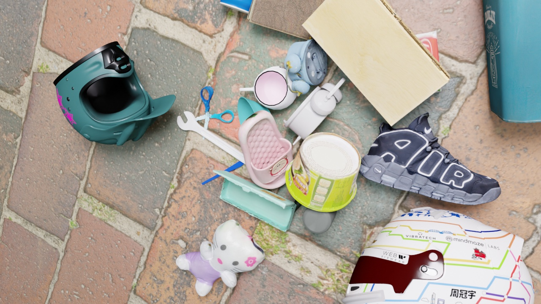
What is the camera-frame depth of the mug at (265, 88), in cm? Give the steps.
Edges: (239, 89), (297, 95)
True size across the line of sight ≈ 12.4 cm
Apparent size = √((297 − 239)² + (95 − 89)²) = 58 px
Focal length ≈ 390 px
Distance = focal length × true size / apparent size = 390 × 12.4 / 58 = 83.4 cm
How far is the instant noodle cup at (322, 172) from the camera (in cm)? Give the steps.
Edges: (322, 132), (322, 212)
True size across the line of sight ≈ 15.7 cm
Apparent size = 212 − 132 = 80 px
Distance = focal length × true size / apparent size = 390 × 15.7 / 80 = 76.5 cm
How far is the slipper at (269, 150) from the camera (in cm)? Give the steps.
Edges: (250, 115), (282, 185)
True size across the line of sight ≈ 15.6 cm
Apparent size = √((282 − 250)² + (185 − 115)²) = 77 px
Distance = focal length × true size / apparent size = 390 × 15.6 / 77 = 79.0 cm
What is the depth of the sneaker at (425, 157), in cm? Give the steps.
Edges: (363, 156), (500, 193)
True size across the line of sight ≈ 26.9 cm
Apparent size = √((500 − 363)² + (193 − 156)²) = 142 px
Distance = focal length × true size / apparent size = 390 × 26.9 / 142 = 73.9 cm
